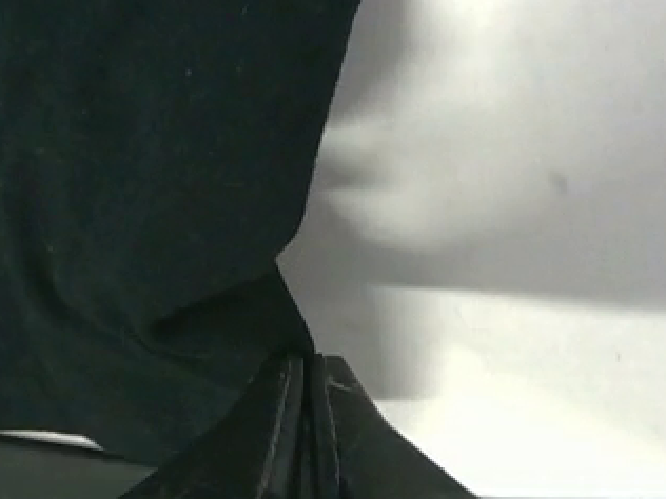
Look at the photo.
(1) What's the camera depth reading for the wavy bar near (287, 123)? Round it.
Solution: Not in this picture
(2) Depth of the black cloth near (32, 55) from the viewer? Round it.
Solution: Roughly 15 cm
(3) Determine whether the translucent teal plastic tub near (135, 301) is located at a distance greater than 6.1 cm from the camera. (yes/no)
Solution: Not visible
